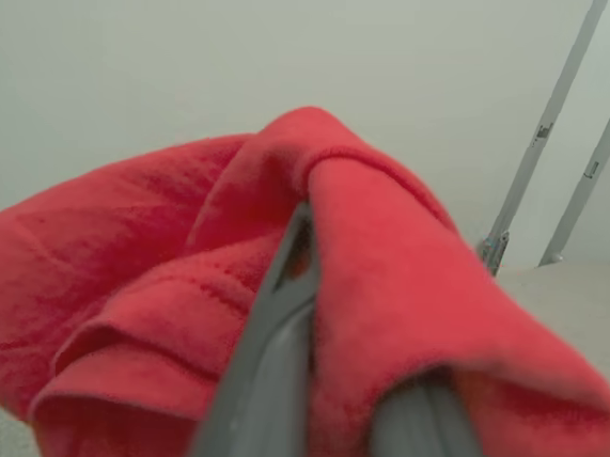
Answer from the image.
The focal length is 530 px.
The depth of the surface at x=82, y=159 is 0.548 meters.
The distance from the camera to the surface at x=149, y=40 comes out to 0.515 meters.
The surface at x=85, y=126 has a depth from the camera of 0.531 meters.
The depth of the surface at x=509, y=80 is 0.852 meters.
